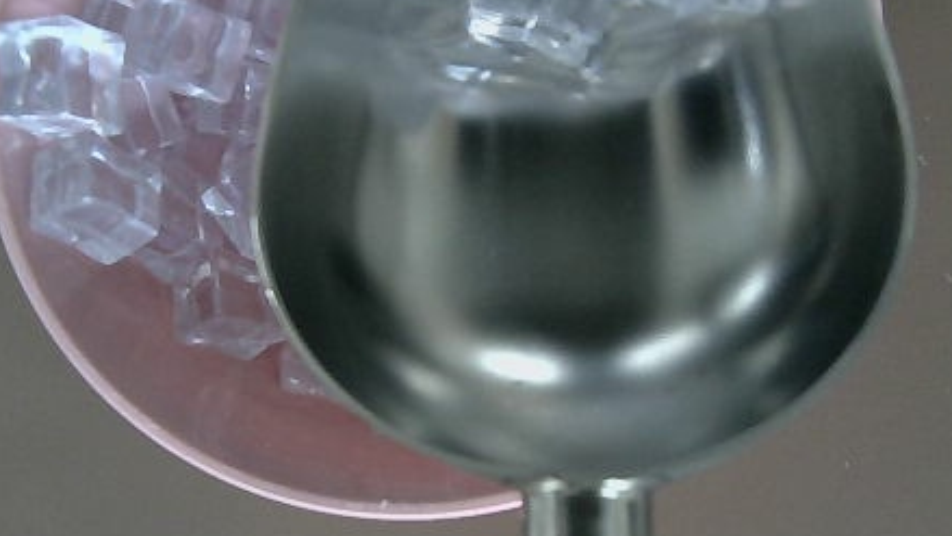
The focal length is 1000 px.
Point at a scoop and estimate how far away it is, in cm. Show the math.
Location: (569, 291)
Edge pixels: (287, 325), (862, 325)
Size in the image = 862 − 287 = 575 px
Physical size ≈ 8.2 cm
Depth = focal length × physical size / size in the image = 1000 × 8.2 / 575 = 14.3 cm
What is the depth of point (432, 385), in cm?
14.4
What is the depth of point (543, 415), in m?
0.139
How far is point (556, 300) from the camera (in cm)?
14.7
